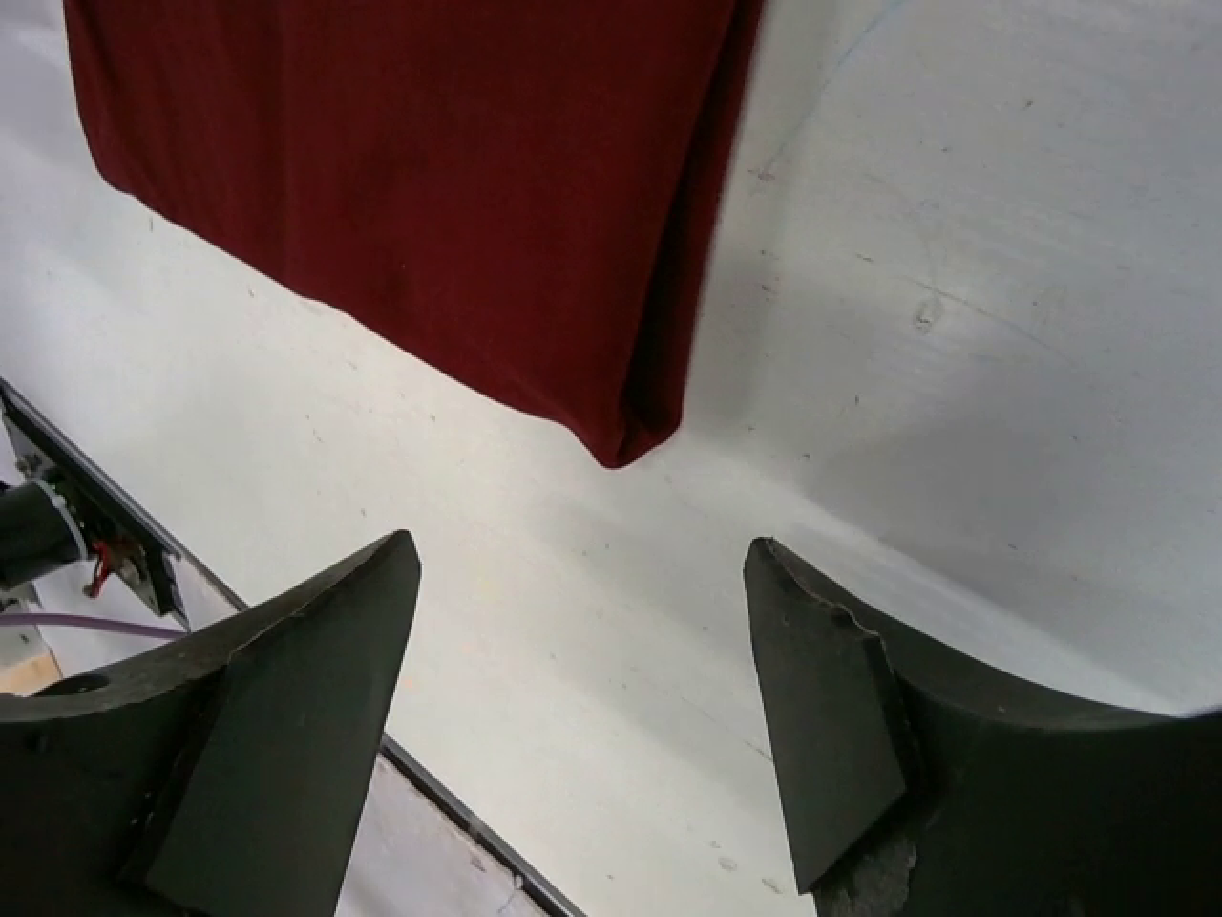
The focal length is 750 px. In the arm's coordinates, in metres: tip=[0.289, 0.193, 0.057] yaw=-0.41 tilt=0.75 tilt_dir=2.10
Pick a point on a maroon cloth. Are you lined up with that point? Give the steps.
Maroon cloth: pixel (485, 176)
Spot straight below the gripper: (694, 473)
Offset right in the picture ≈ -0.046 m
Offset up in the picture ≈ 0.066 m
Picture right, in the arm's axes = (cos(yaw), sin(yaw)) = (cos(-0.41), sin(-0.41)) = (0.917, -0.399)
Picture up, in the arm's axes = (-sin(yaw), cos(yaw)) = (0.399, 0.917)
Move = offset right × picture right + offset up × picture up = -0.046 × (0.917, -0.399) + 0.066 × (0.399, 0.917) = (-0.016, 0.079) m
New position = tip + move = (0.289, 0.193) + (-0.016, 0.079) = (0.273, 0.272) m
Length of the move = √((-0.016)² + 0.079²) = 0.081 m
Lined up (within 0.02 m)? 0.081 ≥ 0.02, so no
